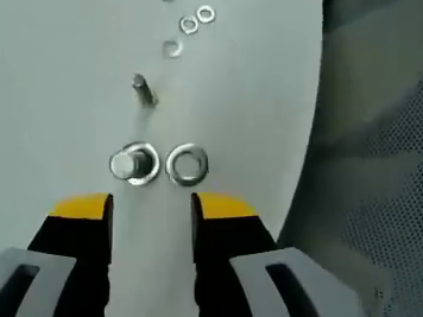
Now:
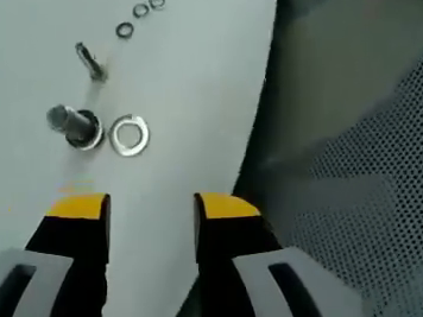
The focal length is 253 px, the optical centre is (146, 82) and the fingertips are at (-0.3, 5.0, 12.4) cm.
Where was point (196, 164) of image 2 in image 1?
[256, 187]
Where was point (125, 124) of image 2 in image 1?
[182, 152]
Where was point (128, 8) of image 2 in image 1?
[173, 22]
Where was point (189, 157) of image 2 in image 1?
[249, 181]
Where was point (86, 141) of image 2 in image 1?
[143, 176]
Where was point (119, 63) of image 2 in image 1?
[169, 86]
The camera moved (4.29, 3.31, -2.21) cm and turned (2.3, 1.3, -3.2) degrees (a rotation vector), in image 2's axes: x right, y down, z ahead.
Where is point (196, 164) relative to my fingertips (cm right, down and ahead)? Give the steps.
Match in image 1: (256, 187)
Lens distortion: too large to triangulate
Depth ≈ 21.3 cm
Right of the camera ≈ 4.4 cm
Down from the camera ≈ 7.2 cm
Offset = (right, down, depth) - fingertips = (4.4, 7.2, 21.3) - (-0.3, 5.0, 12.4) = (4.7, 2.2, 8.9) cm
Between the fingers? no
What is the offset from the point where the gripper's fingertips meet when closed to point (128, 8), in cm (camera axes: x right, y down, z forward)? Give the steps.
Match in image 1: (173, 22)
Lens distortion: small
With the camera's turn undone = (173, 22) rotated by (-2.3, -1.3, 3.2) degrees = (170, 34)
Parallax in x = 170 - 128 = 42 px
Pixels from centre = 170 - 146 = 24 px
Depth = (focal length · move right - pixels from centre · move ahead) / parallax = (253 · 4.29 - 24 · (-2.21)) / 42 = (1085.37 - (-53.04)) / 42 = 1138.41 / 42 = 27.1 cm
Right of the camera ≈ -2.0 cm
Down from the camera ≈ -8.2 cm
Offset = (right, down, depth) - fingertips = (-2.0, -8.2, 27.1) - (-0.3, 5.0, 12.4) = (-1.7, -13.2, 14.7) cm
Between the fingers? no
